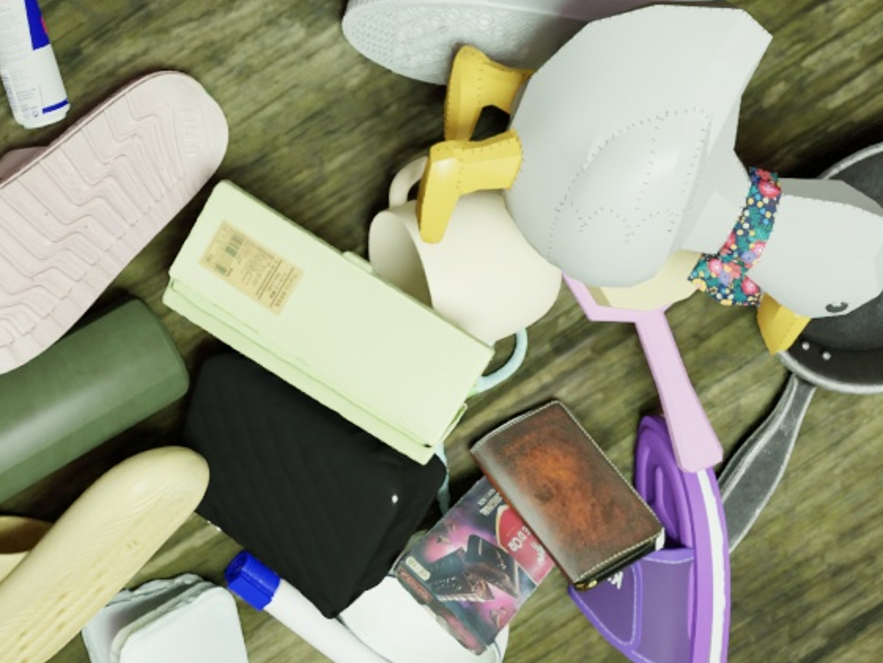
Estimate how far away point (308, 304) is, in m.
0.810
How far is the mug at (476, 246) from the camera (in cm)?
88.5
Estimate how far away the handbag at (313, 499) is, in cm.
89.5
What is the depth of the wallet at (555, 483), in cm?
92.8
